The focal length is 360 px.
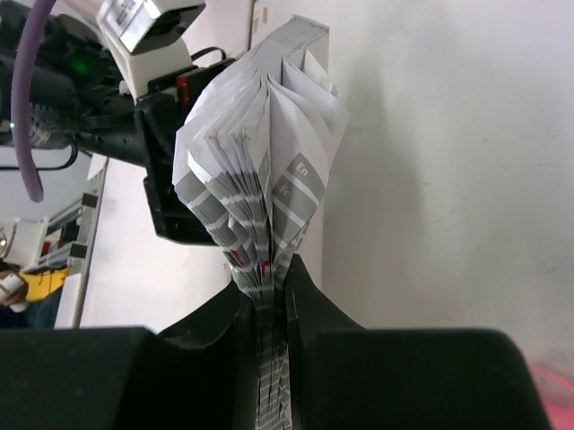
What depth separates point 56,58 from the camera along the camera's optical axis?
26.3 centimetres

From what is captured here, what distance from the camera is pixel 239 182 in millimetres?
93

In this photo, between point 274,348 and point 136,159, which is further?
point 136,159

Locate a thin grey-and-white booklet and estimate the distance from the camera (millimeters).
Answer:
[260,143], 96 millimeters

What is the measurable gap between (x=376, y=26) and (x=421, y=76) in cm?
8.5

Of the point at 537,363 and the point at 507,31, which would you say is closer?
the point at 537,363

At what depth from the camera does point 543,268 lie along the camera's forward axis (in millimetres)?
190

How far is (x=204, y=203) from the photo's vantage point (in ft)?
0.311

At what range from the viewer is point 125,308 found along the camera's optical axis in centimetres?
54.3

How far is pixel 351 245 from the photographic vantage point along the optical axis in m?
0.281

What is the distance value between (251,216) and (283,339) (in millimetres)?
44

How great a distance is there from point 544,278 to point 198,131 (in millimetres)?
195

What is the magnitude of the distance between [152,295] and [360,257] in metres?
0.333

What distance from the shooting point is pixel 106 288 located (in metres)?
0.620

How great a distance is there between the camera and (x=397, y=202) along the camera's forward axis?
0.262 m

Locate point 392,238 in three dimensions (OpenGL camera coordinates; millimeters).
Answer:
(75, -15, -258)

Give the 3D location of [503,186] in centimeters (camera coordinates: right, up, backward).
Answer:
(13.1, 1.9, -21.4)

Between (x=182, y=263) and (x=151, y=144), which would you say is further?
(x=182, y=263)
